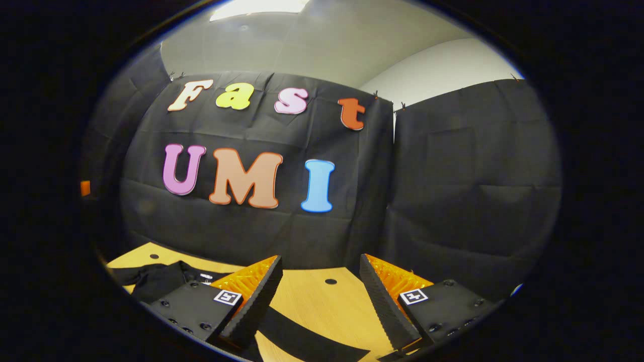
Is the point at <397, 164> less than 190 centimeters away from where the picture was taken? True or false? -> true
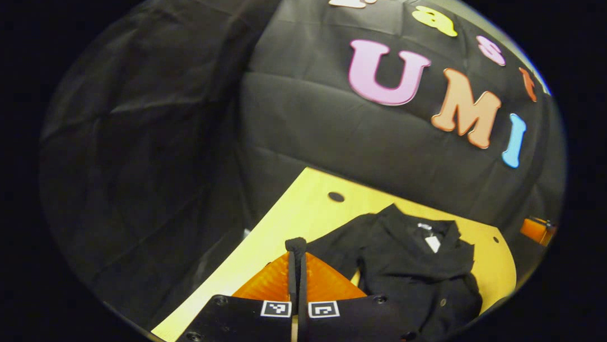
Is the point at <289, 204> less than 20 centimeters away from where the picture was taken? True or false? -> false
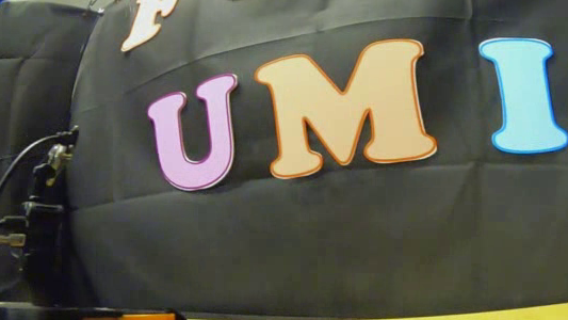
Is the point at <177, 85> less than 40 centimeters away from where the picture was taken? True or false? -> false
